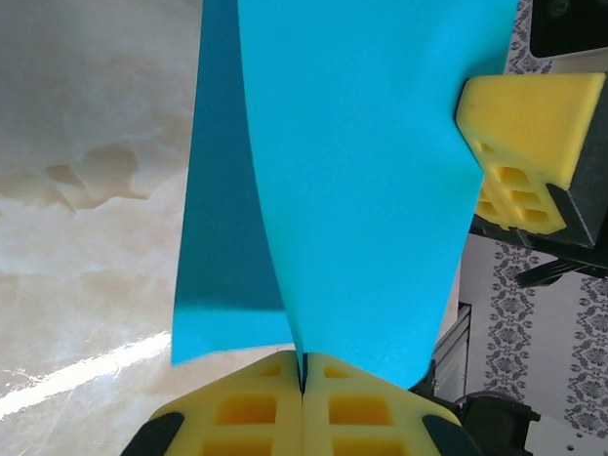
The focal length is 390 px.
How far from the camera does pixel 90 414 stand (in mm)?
178

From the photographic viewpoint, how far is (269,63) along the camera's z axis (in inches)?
3.29

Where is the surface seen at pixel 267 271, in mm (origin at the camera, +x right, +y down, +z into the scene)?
(-10, 12, 104)

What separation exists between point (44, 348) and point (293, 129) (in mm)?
148

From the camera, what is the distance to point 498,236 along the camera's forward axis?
0.167 m

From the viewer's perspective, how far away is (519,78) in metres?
0.113

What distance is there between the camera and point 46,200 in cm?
15.6

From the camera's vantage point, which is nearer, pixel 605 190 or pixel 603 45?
pixel 605 190

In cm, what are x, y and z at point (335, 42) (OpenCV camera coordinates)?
(0.8, -4.5, 9.3)

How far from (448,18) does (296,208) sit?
2.79 inches

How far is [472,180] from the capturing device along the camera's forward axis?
129mm

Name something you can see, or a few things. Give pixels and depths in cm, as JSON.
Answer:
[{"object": "sheet", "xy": [355, 171], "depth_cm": 10.7}]

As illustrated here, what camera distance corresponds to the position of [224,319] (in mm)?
110

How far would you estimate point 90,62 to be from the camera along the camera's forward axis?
164mm

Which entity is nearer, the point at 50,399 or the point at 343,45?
the point at 343,45

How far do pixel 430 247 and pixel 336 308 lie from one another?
1.63 inches

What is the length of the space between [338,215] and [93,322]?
0.136 metres
